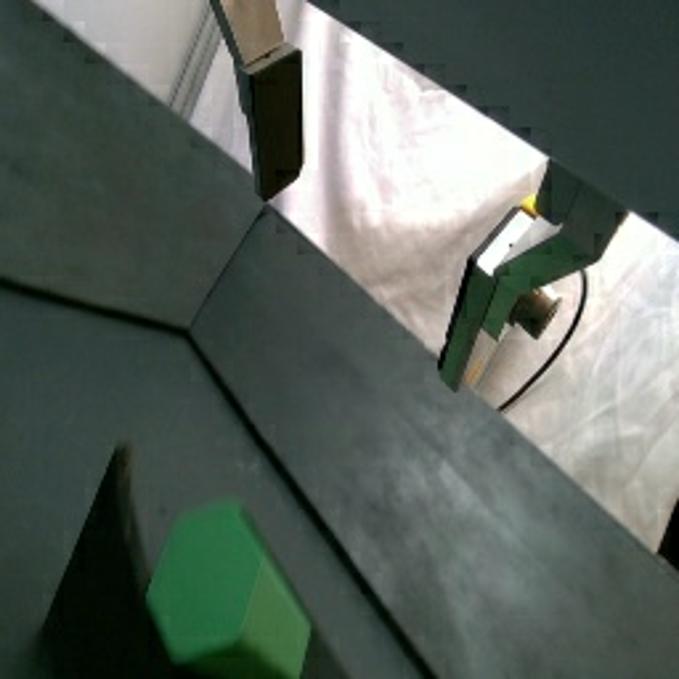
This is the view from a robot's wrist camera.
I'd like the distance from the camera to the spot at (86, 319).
The camera's distance to the spot at (86, 319) comes out to 38.8cm.
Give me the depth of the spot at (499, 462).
The distance between the lens and the spot at (499, 462) is 40.1cm.
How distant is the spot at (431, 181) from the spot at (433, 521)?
The direct distance between the spot at (433, 521) and the spot at (431, 181) works out to 39.1cm.
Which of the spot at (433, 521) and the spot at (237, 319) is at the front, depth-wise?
Looking at the spot at (433, 521) and the spot at (237, 319), the camera sits closer to the spot at (433, 521).
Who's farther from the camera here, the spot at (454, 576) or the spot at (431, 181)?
Given the spot at (454, 576) and the spot at (431, 181), the farther one from the lens is the spot at (431, 181).
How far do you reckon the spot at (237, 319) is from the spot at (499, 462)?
The straight-line distance between the spot at (237, 319) and the spot at (499, 462) is 31.3cm.
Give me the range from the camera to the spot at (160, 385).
The spot at (160, 385) sits 38.6cm from the camera.
